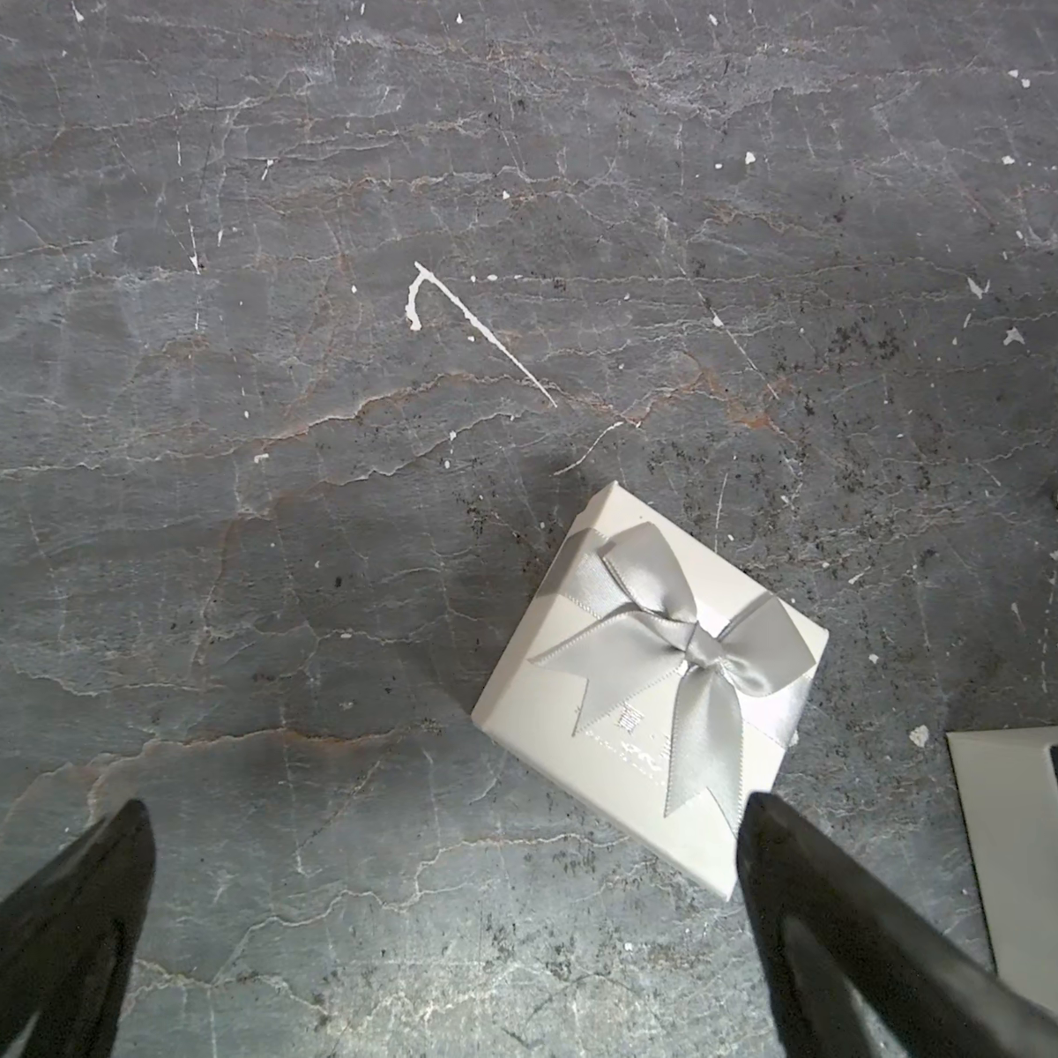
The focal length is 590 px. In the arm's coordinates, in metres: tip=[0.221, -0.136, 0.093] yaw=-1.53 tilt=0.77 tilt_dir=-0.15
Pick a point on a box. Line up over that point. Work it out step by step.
Box: pixel (610, 762)
Going straight down, the gripper lands at: (396, 774)
Gap right in the image ~ 0.051 m
Gap up in the image ~ 0.005 m
Image right, in the arm's axes = (cos(yaw), sin(yaw)) = (cos(-1.53), sin(-1.53)) = (0.041, -0.999)
Image up, in the arm's axes = (-sin(yaw), cos(yaw)) = (0.999, 0.041)
Move = gap right * image right + gap up * image up = 0.051 * (0.041, -0.999) + 0.005 * (0.999, 0.041) = (0.007, -0.051) m
Target = tip + move = (0.221, -0.136) + (0.007, -0.051) = (0.228, -0.187) m
Distance to move = sqrt(0.007**2 + (-0.051)**2) = 0.051 m
Lined up already (within 0.02 m)? 0.051 >= 0.02, so no
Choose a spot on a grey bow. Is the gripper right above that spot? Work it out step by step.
Grey bow: pixel (645, 641)
Going straight down, the gripper lands at: (396, 774)
Gap right in the image ~ 0.062 m
Gap up in the image ~ 0.033 m
Image right, in the arm's axes = (cos(yaw), sin(yaw)) = (cos(-1.53), sin(-1.53)) = (0.041, -0.999)
Image up, in the arm's axes = (-sin(yaw), cos(yaw)) = (0.999, 0.041)
Move = gap right * image right + gap up * image up = 0.062 * (0.041, -0.999) + 0.033 * (0.999, 0.041) = (0.036, -0.061) m
Target = tip + move = (0.221, -0.136) + (0.036, -0.061) = (0.257, -0.197) m
Distance to move = sqrt(0.036**2 + (-0.061)**2) = 0.071 m
Lined up (within 0.02 m)? 0.071 >= 0.02, so no
